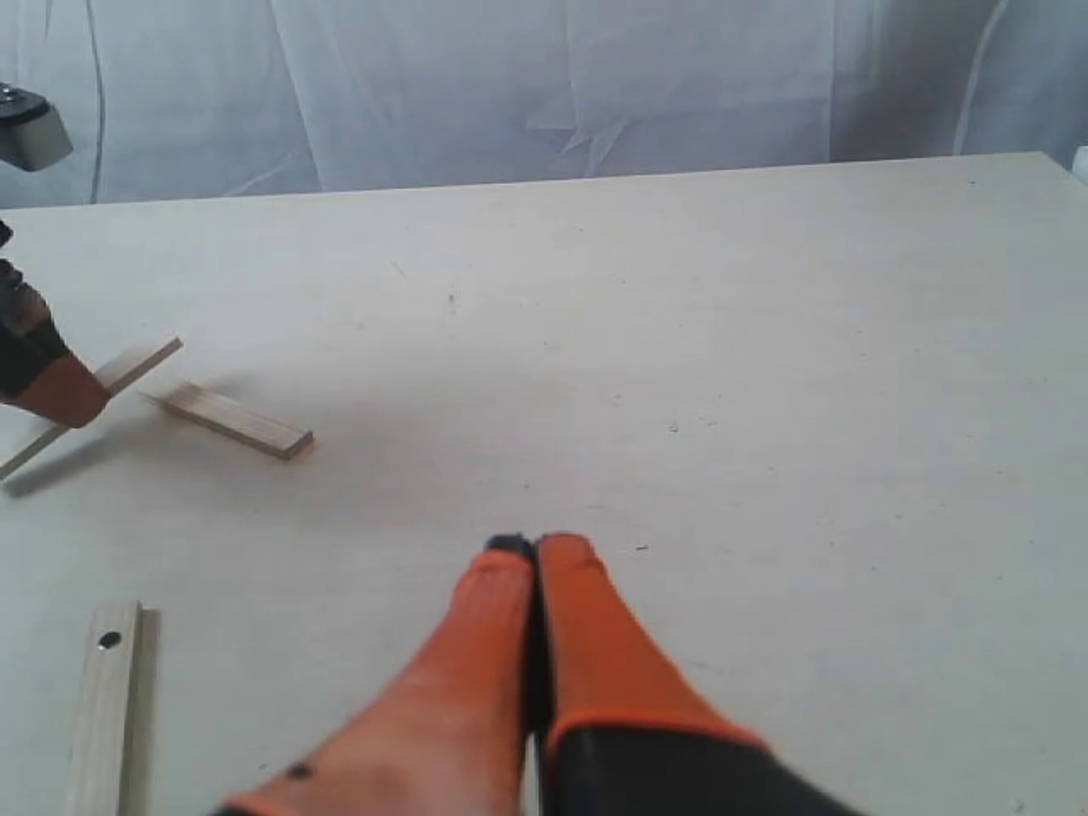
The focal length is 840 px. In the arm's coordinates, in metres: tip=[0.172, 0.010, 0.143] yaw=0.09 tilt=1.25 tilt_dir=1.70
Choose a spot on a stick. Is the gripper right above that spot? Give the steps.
Stick: pixel (96, 789)
Going straight down, the gripper lands: below the image
Gap right in the image ≈ -0.161 m
Gap up in the image ≈ 0.059 m
Image right, in the arm's axes = (cos(yaw), sin(yaw)) = (cos(0.09), sin(0.09)) = (0.996, 0.090)
Image up, in the arm's axes = (-sin(yaw), cos(yaw)) = (-0.090, 0.996)
Move = gap right * image right + gap up * image up = -0.161 * (0.996, 0.090) + 0.059 * (-0.090, 0.996) = (-0.166, 0.044) m
New position = tip + move = (0.172, 0.010) + (-0.166, 0.044) = (0.006, 0.054) m
Distance to move = sqrt((-0.166)^2 + 0.044^2) = 0.172 m
Lined up (within 0.02 m)? 0.172 >= 0.02, so no
